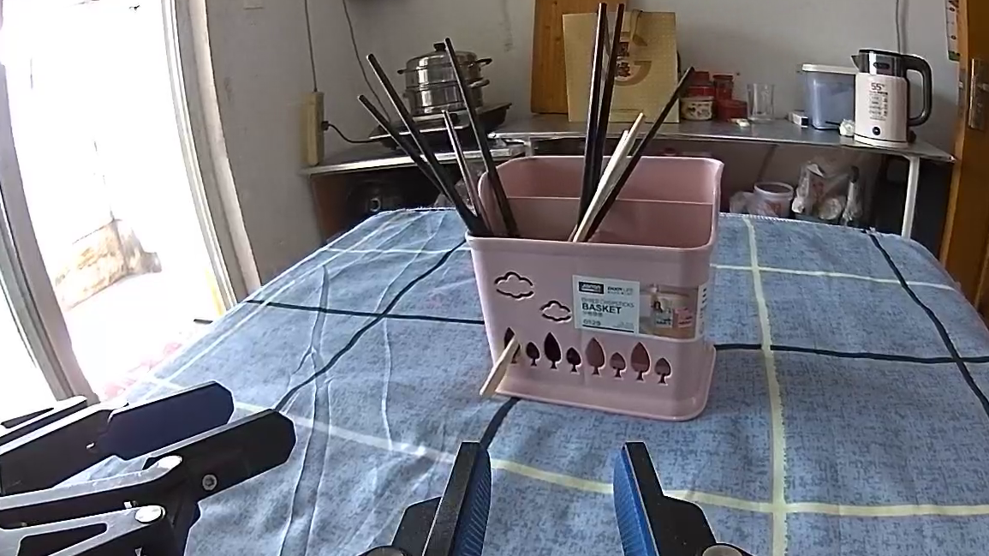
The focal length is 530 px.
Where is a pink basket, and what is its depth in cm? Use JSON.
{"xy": [558, 295], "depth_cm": 30.4}
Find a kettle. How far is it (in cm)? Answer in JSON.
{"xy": [882, 71], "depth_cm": 94.3}
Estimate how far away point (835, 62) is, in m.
1.301
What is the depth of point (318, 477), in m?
0.285
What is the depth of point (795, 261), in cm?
50.1
